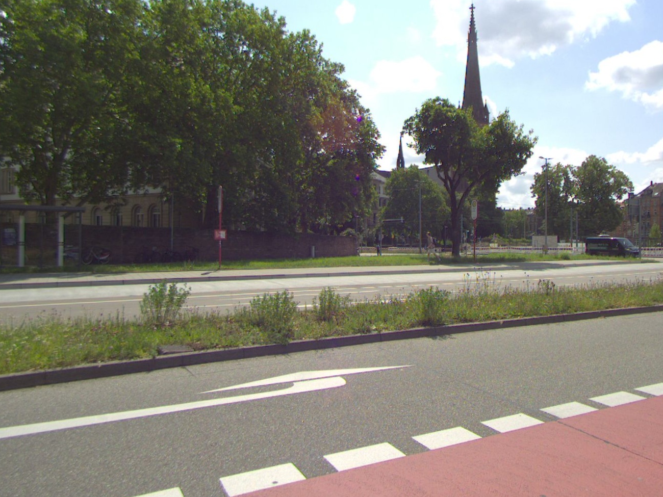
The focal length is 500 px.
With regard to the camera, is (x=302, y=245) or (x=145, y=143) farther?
(x=302, y=245)

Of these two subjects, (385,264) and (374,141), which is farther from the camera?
(374,141)

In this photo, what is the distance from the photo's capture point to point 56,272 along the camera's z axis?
19.2 m

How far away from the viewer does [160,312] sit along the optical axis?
24.2ft

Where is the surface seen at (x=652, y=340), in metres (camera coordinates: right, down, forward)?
(4.63, 1.27, 7.07)

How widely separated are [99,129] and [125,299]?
635 inches

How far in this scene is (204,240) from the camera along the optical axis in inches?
1476

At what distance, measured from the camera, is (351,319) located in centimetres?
742

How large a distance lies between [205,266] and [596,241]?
42.6m

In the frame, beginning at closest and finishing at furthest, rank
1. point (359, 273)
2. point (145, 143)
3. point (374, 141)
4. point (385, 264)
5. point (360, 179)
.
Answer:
point (359, 273), point (385, 264), point (145, 143), point (374, 141), point (360, 179)

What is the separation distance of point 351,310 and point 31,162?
84.4 ft

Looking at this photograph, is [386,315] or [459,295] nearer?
[386,315]

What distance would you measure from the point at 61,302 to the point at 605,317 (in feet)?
38.9

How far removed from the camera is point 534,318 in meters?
8.62

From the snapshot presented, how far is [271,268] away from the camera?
21.4 meters

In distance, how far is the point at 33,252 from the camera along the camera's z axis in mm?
28149

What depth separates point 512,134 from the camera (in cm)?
3345

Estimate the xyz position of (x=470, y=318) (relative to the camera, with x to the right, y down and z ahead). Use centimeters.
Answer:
(224, 109, 800)

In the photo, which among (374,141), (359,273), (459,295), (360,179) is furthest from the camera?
(360,179)

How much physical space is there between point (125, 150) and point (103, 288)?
14849 mm

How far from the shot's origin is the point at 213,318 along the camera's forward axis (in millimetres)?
7324

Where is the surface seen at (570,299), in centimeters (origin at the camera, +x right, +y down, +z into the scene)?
(476, 99, 978)

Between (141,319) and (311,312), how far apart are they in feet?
8.97
